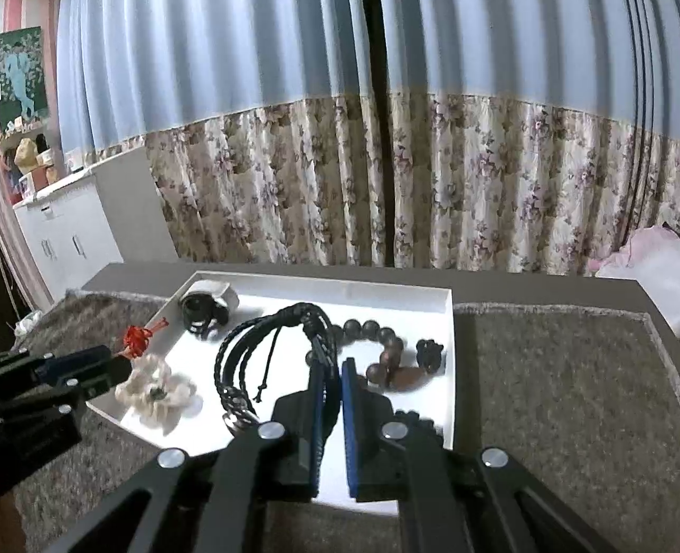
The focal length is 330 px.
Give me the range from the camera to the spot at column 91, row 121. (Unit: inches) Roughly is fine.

51 inches

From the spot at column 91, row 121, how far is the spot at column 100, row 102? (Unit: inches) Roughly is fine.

5 inches

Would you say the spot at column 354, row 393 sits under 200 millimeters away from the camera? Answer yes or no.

yes

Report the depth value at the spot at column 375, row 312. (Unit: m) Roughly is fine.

0.37 meters

